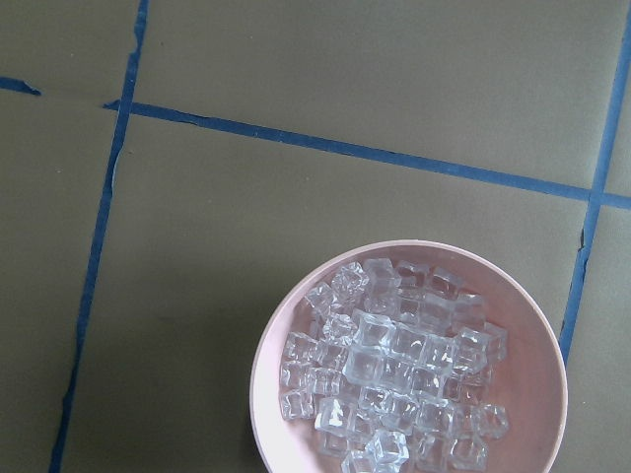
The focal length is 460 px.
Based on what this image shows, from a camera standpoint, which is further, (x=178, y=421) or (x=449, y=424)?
(x=178, y=421)

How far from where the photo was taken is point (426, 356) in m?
0.33

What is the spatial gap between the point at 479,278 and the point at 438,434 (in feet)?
0.40

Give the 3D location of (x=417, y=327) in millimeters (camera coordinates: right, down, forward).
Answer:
(74, 68, 336)

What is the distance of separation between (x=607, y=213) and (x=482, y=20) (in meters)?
0.19

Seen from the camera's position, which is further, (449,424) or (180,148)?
(180,148)

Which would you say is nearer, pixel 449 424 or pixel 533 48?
pixel 449 424

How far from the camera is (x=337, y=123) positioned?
1.260 feet

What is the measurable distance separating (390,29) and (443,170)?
0.13 m

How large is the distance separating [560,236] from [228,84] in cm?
30.7

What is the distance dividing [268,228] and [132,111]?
153mm

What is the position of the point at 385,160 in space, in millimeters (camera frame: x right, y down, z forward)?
(58, -63, 383)

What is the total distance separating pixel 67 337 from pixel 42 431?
0.09 metres

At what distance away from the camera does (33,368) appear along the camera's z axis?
1.294ft

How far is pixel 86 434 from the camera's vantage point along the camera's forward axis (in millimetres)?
394

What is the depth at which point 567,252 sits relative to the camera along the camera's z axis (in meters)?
0.38

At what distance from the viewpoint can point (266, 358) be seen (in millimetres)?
308

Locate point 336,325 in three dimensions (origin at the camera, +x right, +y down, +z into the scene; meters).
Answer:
(0.015, 0.067, 0.339)

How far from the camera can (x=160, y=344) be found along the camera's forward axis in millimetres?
392

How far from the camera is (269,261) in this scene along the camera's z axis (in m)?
0.39

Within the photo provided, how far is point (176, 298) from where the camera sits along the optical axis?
0.39 m
